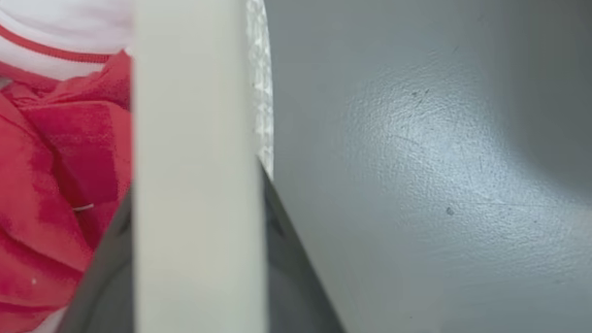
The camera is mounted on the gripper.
### Depth estimate for the point at (92, 130), please. Reply in plain English.
Approximately 6.3 inches.

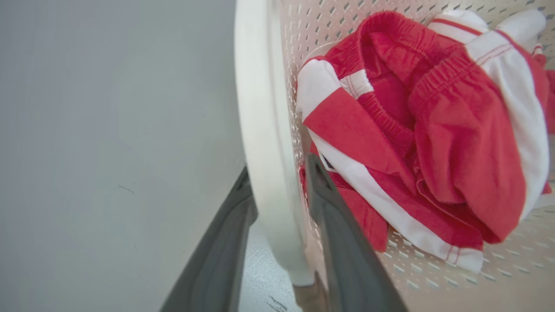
### Depth estimate for the point at (191, 158), please. Reply in plain English.
Approximately 8.4 inches.

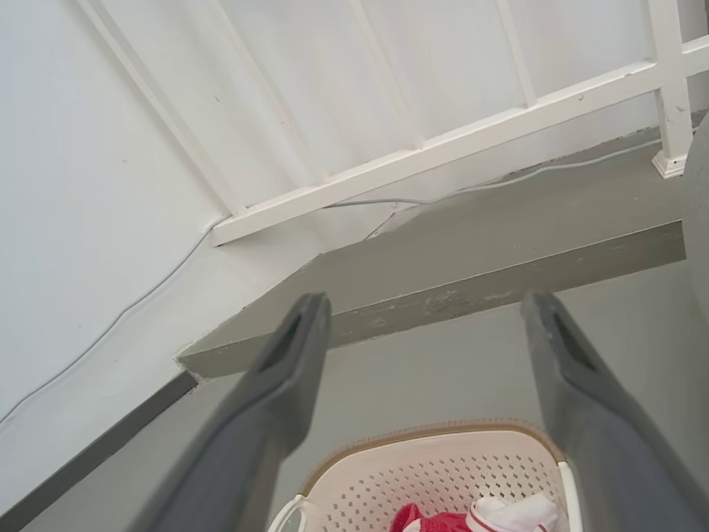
### Depth estimate for the point at (137, 240), please. Reply in plain English.
Approximately 37.3 inches.

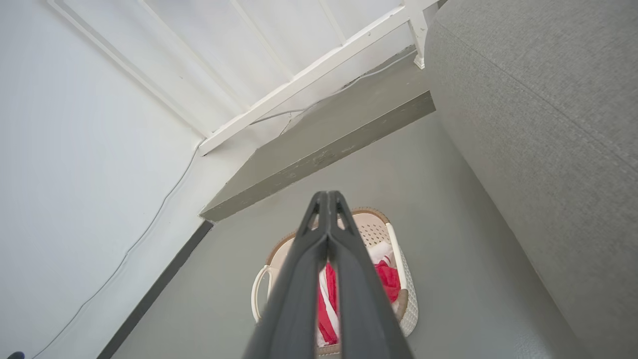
### Depth estimate for the point at (391, 268), please. Reply in plain English.
Approximately 17.6 inches.

